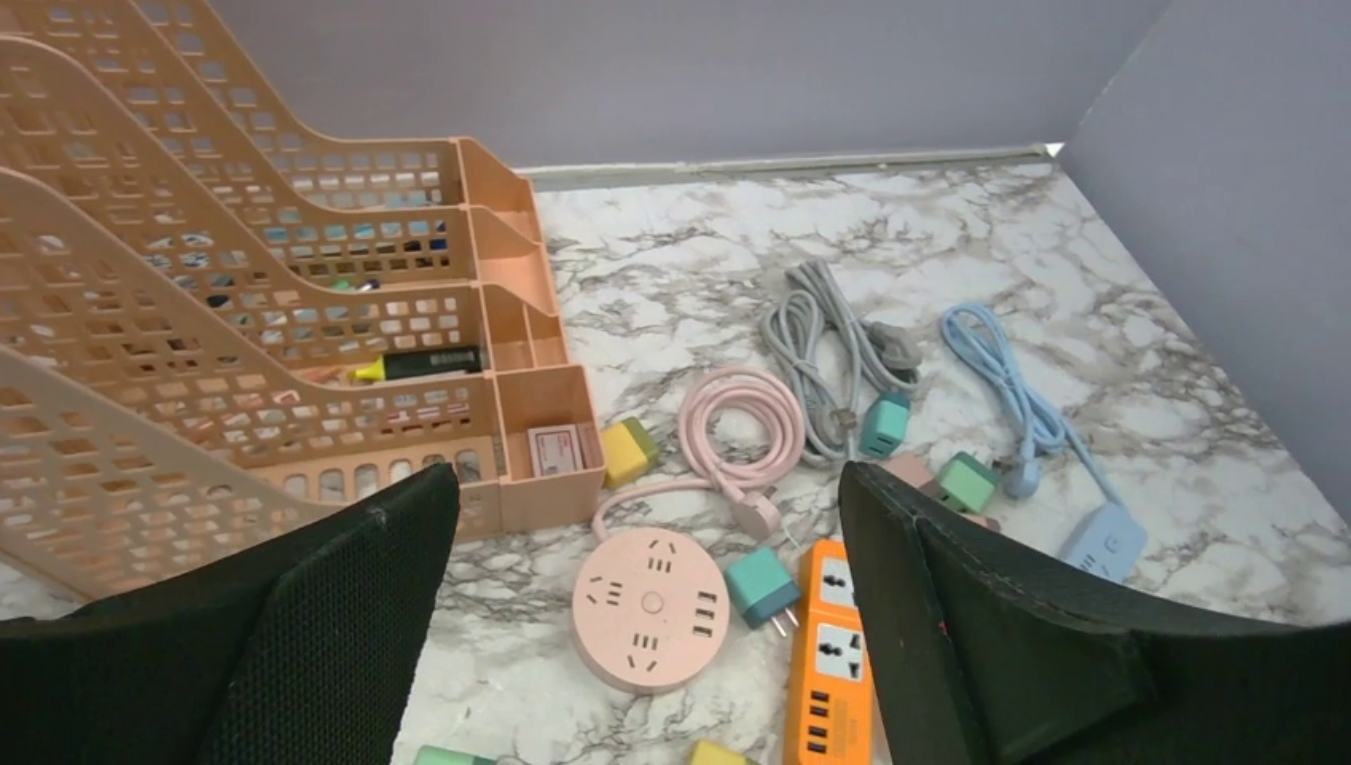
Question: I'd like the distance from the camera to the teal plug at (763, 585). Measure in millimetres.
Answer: 493

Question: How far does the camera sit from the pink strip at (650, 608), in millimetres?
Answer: 467

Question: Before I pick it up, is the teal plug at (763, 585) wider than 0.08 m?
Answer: no

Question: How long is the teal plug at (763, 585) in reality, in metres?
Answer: 0.068

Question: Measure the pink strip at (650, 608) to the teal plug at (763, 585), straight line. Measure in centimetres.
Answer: 8.4

